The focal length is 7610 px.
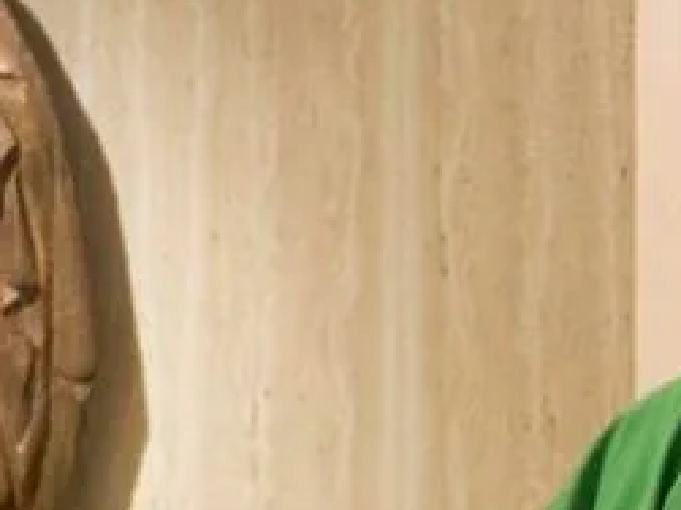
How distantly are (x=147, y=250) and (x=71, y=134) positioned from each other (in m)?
0.30

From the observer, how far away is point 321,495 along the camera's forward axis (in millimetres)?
16033

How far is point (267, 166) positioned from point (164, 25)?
37 cm

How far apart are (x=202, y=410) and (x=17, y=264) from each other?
70cm

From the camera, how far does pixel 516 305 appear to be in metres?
15.8

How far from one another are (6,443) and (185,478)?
25.9 inches

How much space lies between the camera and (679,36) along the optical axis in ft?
52.6

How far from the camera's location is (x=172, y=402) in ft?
52.9

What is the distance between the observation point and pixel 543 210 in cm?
1582

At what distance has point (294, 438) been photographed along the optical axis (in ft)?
52.7

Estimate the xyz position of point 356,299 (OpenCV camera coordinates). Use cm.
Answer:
(3, 9, 1600)

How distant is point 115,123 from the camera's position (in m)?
16.1

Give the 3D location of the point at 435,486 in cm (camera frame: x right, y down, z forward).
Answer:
(20, 49, 1593)

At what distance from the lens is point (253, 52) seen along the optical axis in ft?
52.6

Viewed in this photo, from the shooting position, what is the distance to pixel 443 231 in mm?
15929

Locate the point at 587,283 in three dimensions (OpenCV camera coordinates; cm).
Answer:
(51, 6, 1582)

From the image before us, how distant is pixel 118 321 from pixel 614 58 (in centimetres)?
121

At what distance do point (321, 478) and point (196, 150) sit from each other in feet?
2.43
